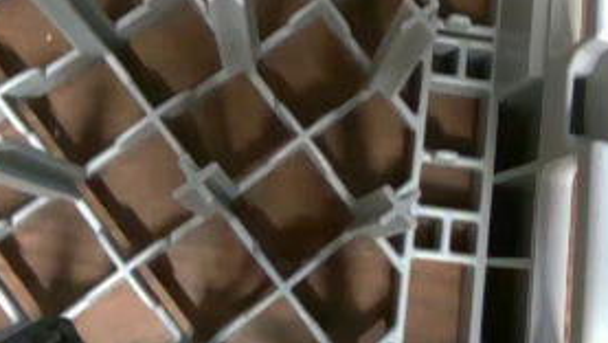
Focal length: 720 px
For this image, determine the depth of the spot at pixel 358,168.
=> 27.8 centimetres
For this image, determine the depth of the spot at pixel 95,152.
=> 27.6 centimetres
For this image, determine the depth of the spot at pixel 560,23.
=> 22.0 centimetres
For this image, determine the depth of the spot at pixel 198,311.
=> 27.3 centimetres
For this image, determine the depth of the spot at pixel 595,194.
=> 18.3 centimetres
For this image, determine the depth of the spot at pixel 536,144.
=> 23.9 centimetres
